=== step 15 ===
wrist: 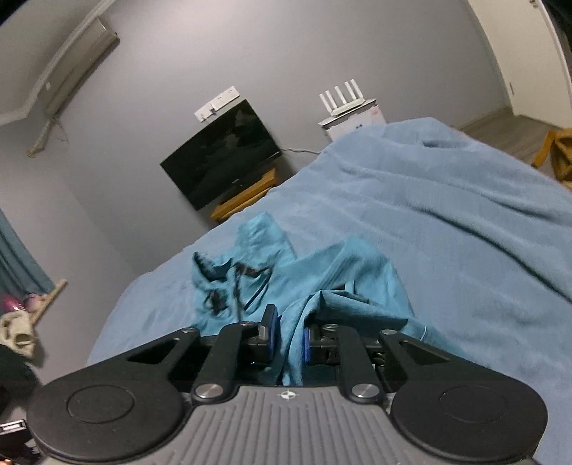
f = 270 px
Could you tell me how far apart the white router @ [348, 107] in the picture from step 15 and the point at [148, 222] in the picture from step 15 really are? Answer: ~1.83 m
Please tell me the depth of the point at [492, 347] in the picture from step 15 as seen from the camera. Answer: ~0.24 m
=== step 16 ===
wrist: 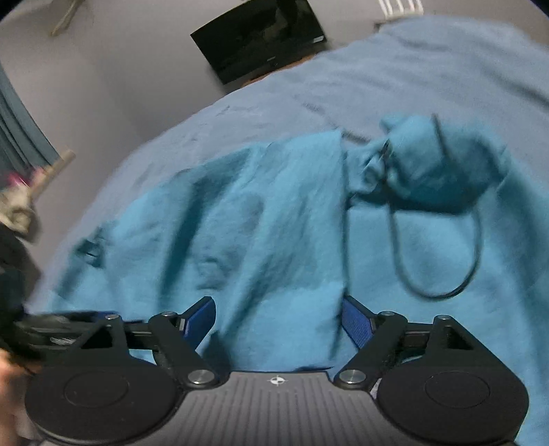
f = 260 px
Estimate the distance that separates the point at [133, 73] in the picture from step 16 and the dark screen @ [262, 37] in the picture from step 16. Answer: ~1.12 m
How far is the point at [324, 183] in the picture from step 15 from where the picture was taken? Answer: ~0.83 m
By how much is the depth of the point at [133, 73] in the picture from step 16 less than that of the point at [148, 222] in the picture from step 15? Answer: 0.48 m
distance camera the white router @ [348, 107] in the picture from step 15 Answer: ~1.55 m
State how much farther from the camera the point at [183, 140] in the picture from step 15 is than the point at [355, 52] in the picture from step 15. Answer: ~0.34 m
